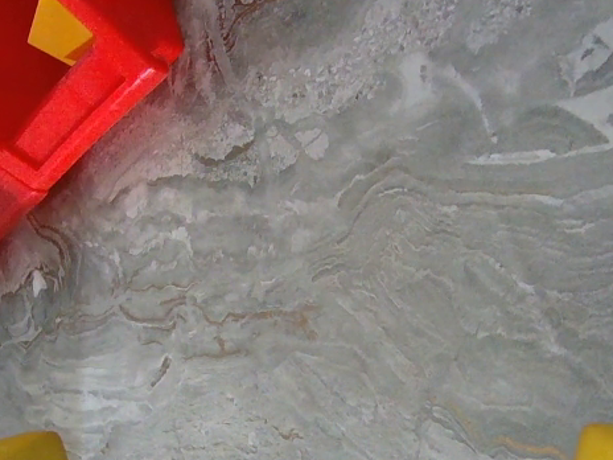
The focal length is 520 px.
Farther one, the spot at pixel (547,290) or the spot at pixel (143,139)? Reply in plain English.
It's the spot at pixel (143,139).
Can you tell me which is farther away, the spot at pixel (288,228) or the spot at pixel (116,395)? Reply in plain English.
The spot at pixel (116,395) is deeper.
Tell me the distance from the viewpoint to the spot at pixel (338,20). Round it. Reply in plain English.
Approximately 20 cm.
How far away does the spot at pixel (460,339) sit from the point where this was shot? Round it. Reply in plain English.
16 cm.
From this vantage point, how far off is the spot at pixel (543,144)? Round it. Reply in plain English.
15 cm or so.
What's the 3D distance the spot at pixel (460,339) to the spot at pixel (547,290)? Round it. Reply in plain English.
About 3 cm.
